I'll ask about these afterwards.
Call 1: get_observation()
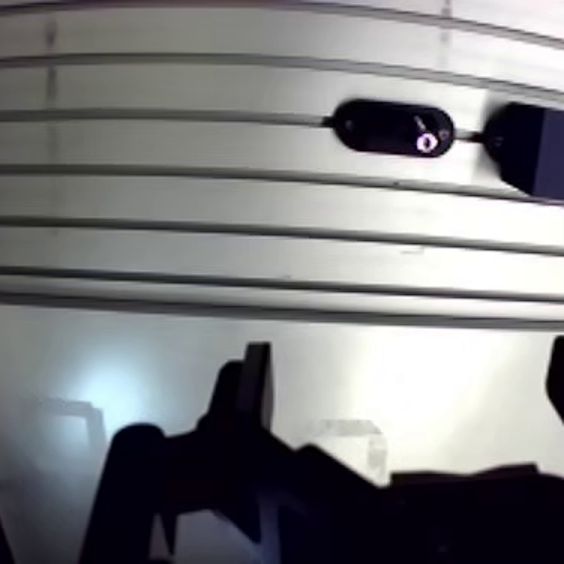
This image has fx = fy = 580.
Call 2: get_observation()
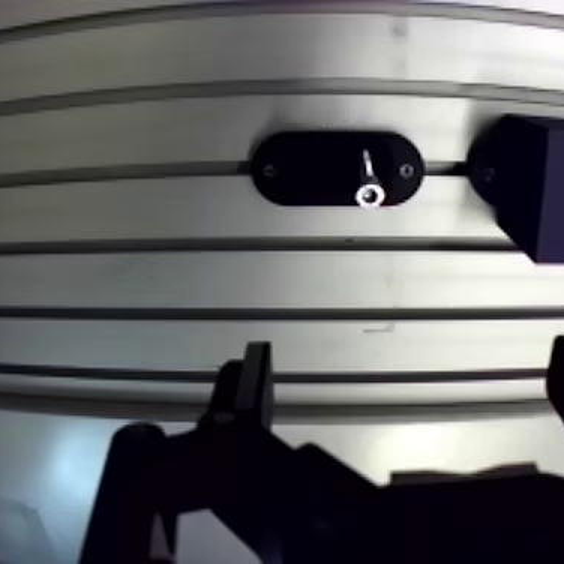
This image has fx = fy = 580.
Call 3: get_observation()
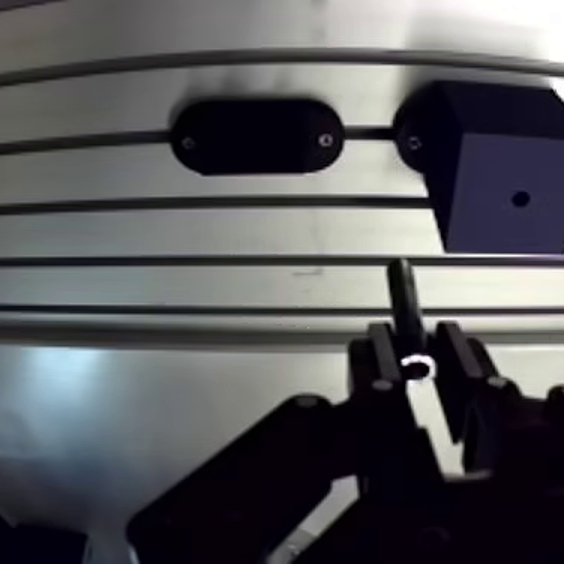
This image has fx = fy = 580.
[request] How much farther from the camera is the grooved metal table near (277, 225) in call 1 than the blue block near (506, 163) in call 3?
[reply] 23.7 cm
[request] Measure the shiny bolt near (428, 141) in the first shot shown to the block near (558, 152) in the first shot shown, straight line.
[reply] 10.9 cm
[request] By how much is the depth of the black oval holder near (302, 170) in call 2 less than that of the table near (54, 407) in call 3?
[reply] 18.1 cm
